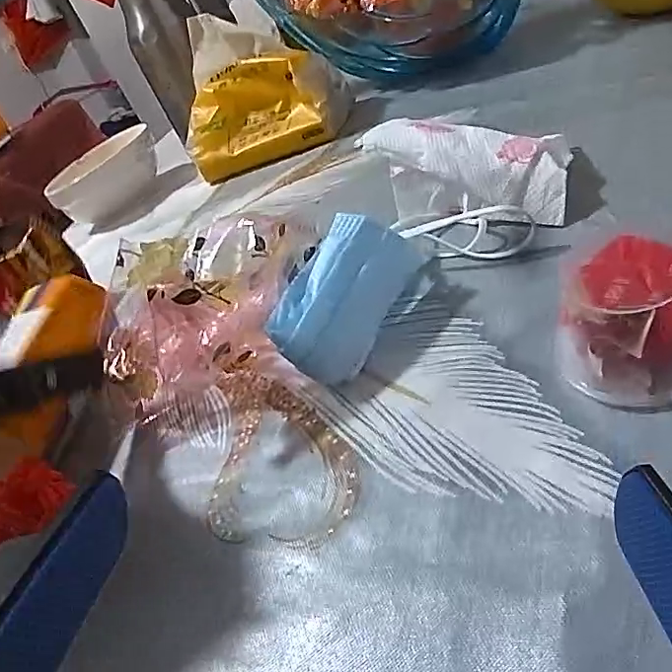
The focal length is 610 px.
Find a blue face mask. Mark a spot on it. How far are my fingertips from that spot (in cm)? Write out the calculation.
Where the fingertips would meet: pixel (379, 467), depth ≈ 12.9 cm
Blue face mask: pixel (346, 289), depth ≈ 22.8 cm
Forward = object depth − fingertip depth = 22.8 − 12.9 = 9.9 cm
Right of the fingertips ≈ -1.1 cm
Down from the fingertips ≈ -4.0 cm
Straight-line distance = √(forward² + right² + down²) = √(9.9² + (-1.1)² + (-4.0)²) = 10.7 cm
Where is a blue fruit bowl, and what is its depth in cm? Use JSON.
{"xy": [410, 18], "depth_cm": 43.6}
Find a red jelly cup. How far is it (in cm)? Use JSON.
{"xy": [642, 314], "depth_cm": 15.6}
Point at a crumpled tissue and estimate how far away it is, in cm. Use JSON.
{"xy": [480, 166], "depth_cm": 26.4}
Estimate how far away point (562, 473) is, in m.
0.16
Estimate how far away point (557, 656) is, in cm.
12.1
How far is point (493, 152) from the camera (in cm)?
26.3
